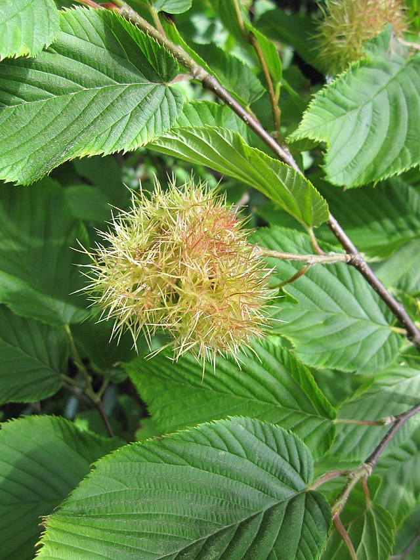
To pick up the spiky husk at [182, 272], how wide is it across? about 0.048 metres
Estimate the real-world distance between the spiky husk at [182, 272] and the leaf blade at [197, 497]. about 0.060 metres
